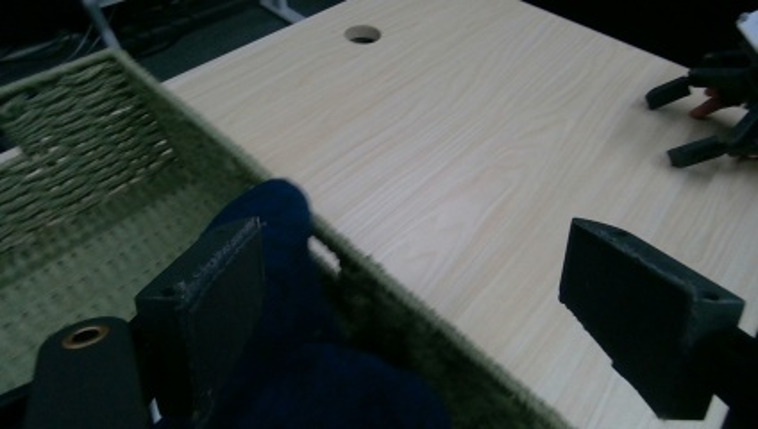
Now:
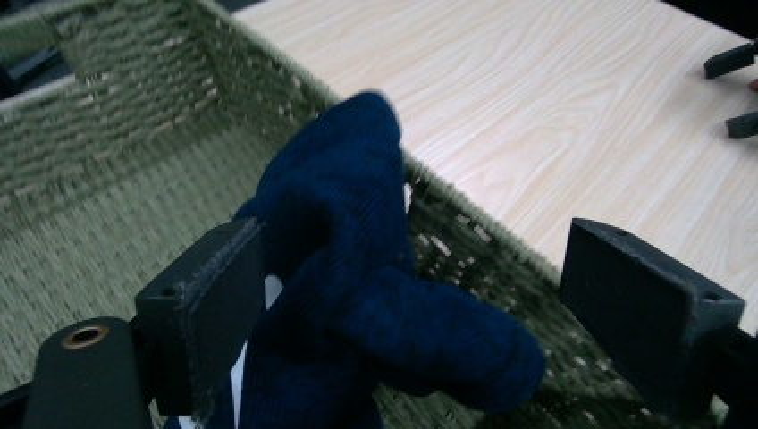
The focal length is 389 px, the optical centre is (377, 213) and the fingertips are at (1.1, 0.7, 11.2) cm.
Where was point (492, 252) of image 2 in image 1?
[411, 321]
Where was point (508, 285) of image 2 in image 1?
[430, 349]
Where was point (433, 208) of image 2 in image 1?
[357, 276]
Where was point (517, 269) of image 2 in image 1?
[431, 338]
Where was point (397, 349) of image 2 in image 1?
out of view
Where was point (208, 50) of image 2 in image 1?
[156, 117]
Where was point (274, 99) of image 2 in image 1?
[215, 165]
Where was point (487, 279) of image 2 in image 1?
[413, 342]
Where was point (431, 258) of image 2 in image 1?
[368, 318]
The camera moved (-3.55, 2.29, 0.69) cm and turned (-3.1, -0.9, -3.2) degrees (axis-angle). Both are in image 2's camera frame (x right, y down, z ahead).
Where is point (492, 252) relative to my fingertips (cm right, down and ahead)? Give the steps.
Match in image 1: (411, 321)
Lens distortion: small
With the camera's turn undone = (411, 321) rotated by (3.1, 0.9, 3.2) degrees = (411, 301)
Parallax in x = 411 - 492 = -81 px
Pixels from centre = 411 - 377 = 34 px
Depth = (focal length * move right - pixels from centre * move ahead) / parallax = (389 * (-3.55) - 34 * 0.69) / (-81) = (-1380.95 - 23.46) / (-81) = -1404.41 / (-81) = 17.3 cm
Right of the camera = (x - centre x) * depth / focal length = (492 - 377) * 17.3 / 389 = 5.1 cm
Down from the camera = (y - centre y) * depth / focal length = (252 - 213) * 17.3 / 389 = 1.7 cm
From the fingertips = (right, down, depth) - fingertips = (5.1, 1.7, 17.3) - (1.1, 0.7, 11.2) = (4.0, 1.0, 6.1) cm
Would the fingertips close on that exact spot? no
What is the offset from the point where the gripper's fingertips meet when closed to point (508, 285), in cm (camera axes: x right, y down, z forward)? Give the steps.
Match in image 1: (430, 349)
Lens distortion: small
With the camera's turn undone = (430, 349) rotated by (3.1, 0.9, 3.2) degrees = (428, 329)
Parallax in x = 428 - 508 = -80 px
Pixels from centre = 428 - 377 = 51 px
Depth = (focal length * move right - pixels from centre * move ahead) / parallax = (389 * (-3.55) - 51 * 0.69) / (-80) = (-1380.95 - 35.19) / (-80) = -1416.14 / (-80) = 17.7 cm
Right of the camera = (x - centre x) * depth / focal length = (508 - 377) * 17.7 / 389 = 6.0 cm
Down from the camera = (y - centre y) * depth / focal length = (285 - 213) * 17.7 / 389 = 3.3 cm
From the fingertips = (right, down, depth) - fingertips = (6.0, 3.3, 17.7) - (1.1, 0.7, 11.2) = (4.9, 2.6, 6.5) cm
Would the fingertips close on that exact spot? no
